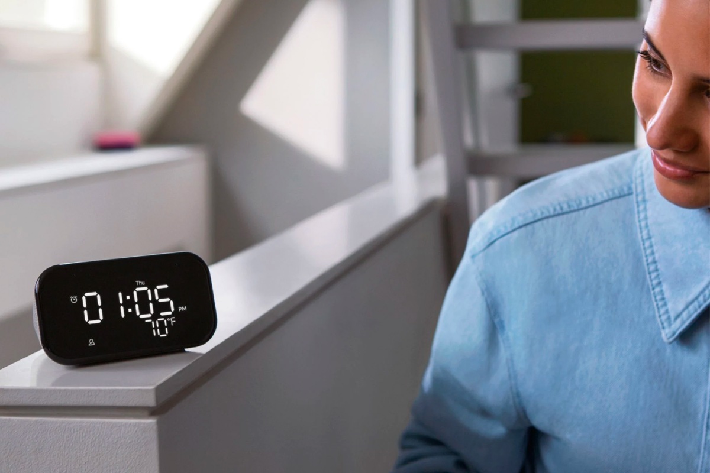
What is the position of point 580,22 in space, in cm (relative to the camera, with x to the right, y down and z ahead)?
(47, -44, 174)

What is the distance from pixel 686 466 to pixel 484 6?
9.15ft

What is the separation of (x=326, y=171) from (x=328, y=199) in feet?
0.36

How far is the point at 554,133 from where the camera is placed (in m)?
5.61

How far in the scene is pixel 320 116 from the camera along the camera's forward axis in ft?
10.5

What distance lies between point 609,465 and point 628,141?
4.90m

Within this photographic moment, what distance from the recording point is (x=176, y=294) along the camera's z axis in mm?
710

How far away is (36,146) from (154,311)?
2.21 meters

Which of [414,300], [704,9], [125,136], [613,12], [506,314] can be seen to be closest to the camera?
[704,9]

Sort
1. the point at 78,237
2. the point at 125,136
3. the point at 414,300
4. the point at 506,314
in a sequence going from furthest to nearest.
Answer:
the point at 125,136, the point at 78,237, the point at 414,300, the point at 506,314

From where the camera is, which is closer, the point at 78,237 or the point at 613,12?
the point at 78,237

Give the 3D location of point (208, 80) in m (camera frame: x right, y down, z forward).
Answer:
(-0.57, -0.61, 3.27)

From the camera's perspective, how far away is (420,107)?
3.13 m

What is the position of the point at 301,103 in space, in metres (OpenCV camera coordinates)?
(-0.20, -0.51, 3.22)

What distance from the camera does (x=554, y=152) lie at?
189 centimetres

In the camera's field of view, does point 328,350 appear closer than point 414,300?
Yes

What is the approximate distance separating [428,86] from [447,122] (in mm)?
1309

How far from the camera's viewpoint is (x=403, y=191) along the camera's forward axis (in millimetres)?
2145

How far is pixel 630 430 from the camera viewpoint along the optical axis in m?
0.85

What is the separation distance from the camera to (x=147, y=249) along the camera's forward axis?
9.11ft

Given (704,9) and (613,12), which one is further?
(613,12)

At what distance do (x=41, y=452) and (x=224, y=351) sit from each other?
0.59ft

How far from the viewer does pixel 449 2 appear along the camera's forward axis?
1.71 m
